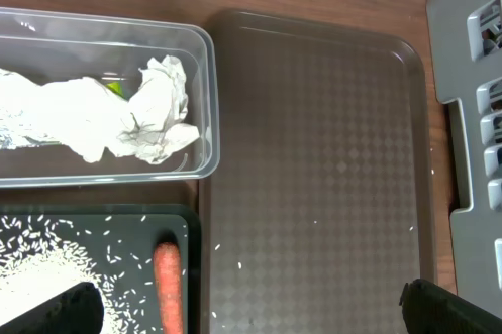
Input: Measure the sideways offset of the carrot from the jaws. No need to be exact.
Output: left: 8 cm
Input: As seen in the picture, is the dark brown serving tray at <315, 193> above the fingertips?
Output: yes
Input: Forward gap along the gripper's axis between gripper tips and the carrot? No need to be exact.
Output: 19 cm
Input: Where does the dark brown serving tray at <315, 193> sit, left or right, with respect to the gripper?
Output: right
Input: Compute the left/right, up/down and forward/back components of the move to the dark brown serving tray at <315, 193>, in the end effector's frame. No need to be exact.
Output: right: 8 cm, down: 12 cm, forward: 28 cm
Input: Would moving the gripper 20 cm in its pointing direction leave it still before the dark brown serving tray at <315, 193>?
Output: yes
